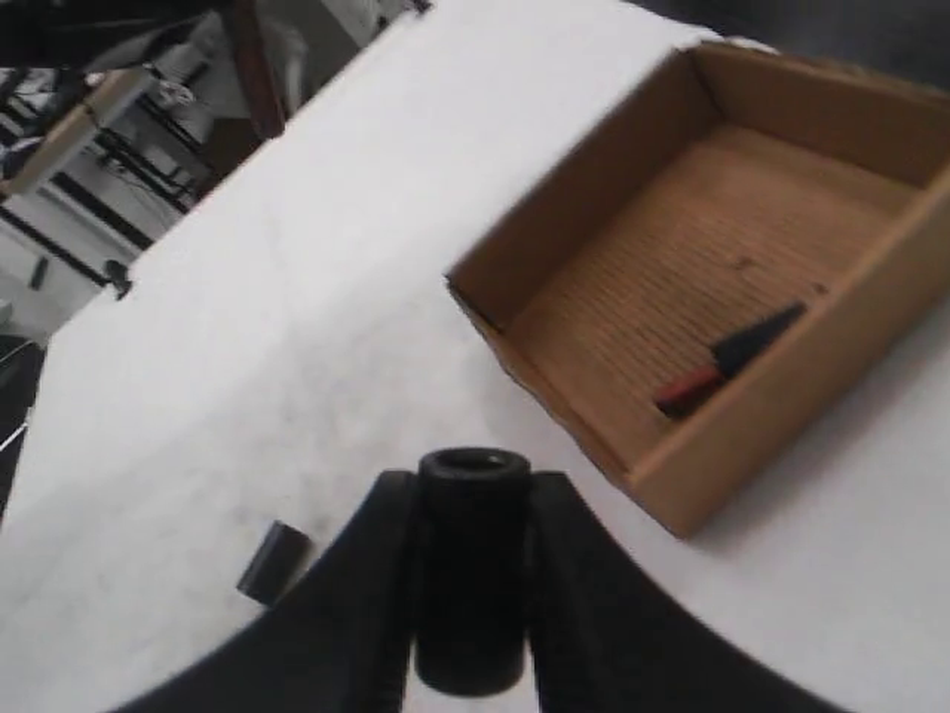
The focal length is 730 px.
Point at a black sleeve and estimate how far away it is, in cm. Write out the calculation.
Position in the image: (472, 571)
Edges: (421, 571), (524, 573)
Span in pixels = sqrt((524 - 421)^2 + (573 - 571)^2) = 103 px
True span ≈ 1.5 cm
Depth = focal length * true span / span in pixels = 730 * 1.5 / 103 = 10.6 cm
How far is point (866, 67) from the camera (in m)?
0.317
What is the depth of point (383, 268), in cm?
46.3
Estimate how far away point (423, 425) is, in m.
0.354
